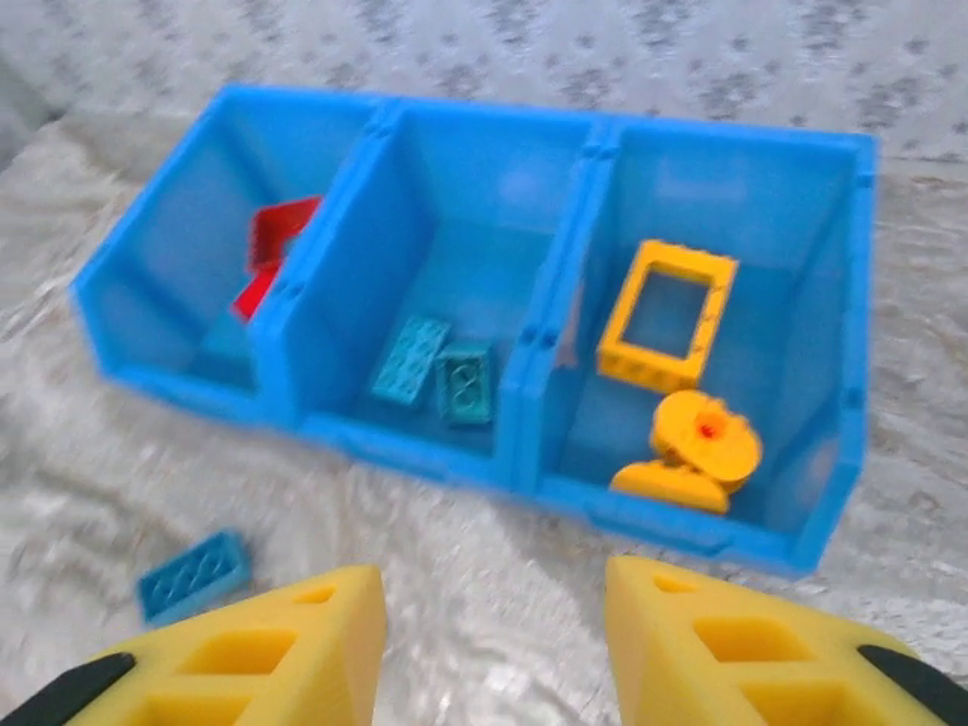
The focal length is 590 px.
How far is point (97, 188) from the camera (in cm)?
60.2
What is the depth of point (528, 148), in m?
0.40
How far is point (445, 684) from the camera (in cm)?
33.1
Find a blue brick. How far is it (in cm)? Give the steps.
Position in the image: (192, 581)
Endpoints: (143, 610), (245, 552)
Apparent span = sqrt((245 - 143)**2 + (610 - 552)**2) = 117 px
Real span ~ 6.8 cm
Distance from the camera = focal length * real span / apparent span = 590 * 6.8 / 117 = 34.3 cm
